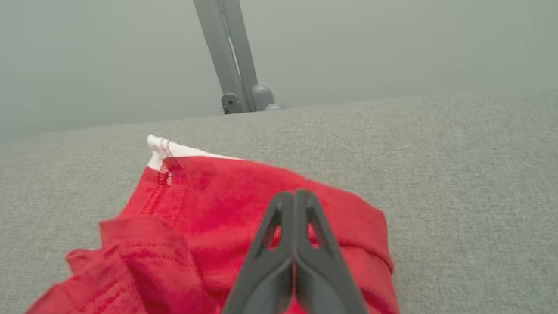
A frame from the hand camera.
Question: Need the farther of point (x=516, y=55) and the garment at (x=152, y=263) from the camera. Use a full sentence.
Answer: Checking point (x=516, y=55) against the garment at (x=152, y=263), the farther from the camera turns out to be point (x=516, y=55).

Question: Need the farther of point (x=450, y=268) and point (x=57, y=202) from the camera. Use a full sentence.
Answer: Checking point (x=450, y=268) against point (x=57, y=202), the farther from the camera turns out to be point (x=57, y=202).

Question: Need the farther of point (x=146, y=278) and point (x=28, y=237) from the camera. Use a full sentence.
Answer: Checking point (x=146, y=278) against point (x=28, y=237), the farther from the camera turns out to be point (x=28, y=237).

Question: Need the farther of point (x=119, y=303) and point (x=514, y=193) from the camera. Use a full sentence.
Answer: Checking point (x=119, y=303) against point (x=514, y=193), the farther from the camera turns out to be point (x=514, y=193).

